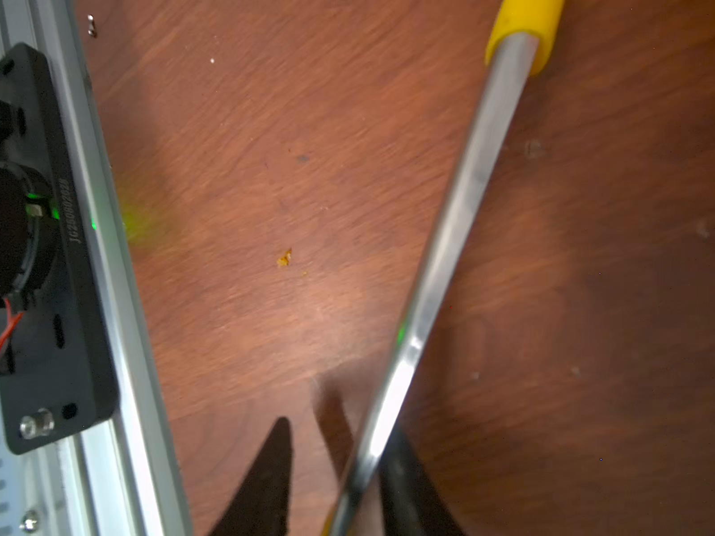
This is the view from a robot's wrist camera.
In camera coordinates, point (687, 94) has a depth of 3 inches.
The distance from the camera to point (634, 262) comes out to 3 inches.
From the look of it, point (513, 431) is 4 inches from the camera.
Relative to the camera, point (581, 27) sits at a depth of 4 inches.
In this image, the depth of point (111, 473) is roughly 5 inches.
In camera coordinates, point (618, 446) has a depth of 3 inches.
The z-distance from the camera to point (522, 480) is 4 inches.
